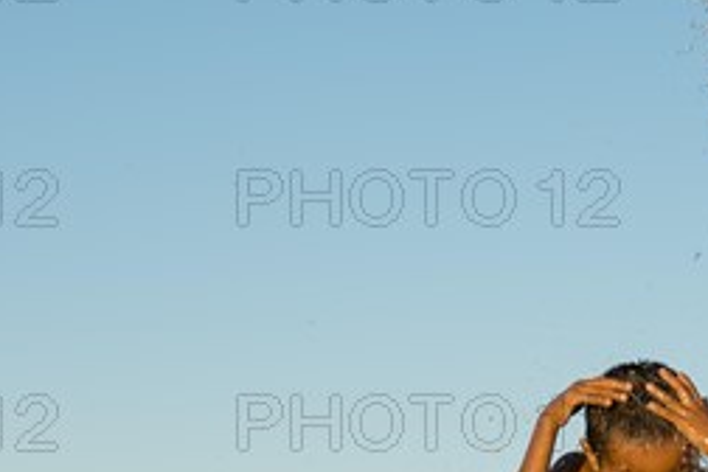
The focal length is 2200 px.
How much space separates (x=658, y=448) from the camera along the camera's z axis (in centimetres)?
524

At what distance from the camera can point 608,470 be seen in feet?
17.5

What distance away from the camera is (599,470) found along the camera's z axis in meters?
5.38

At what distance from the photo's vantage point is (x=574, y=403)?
5.29m

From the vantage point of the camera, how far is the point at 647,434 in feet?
17.2
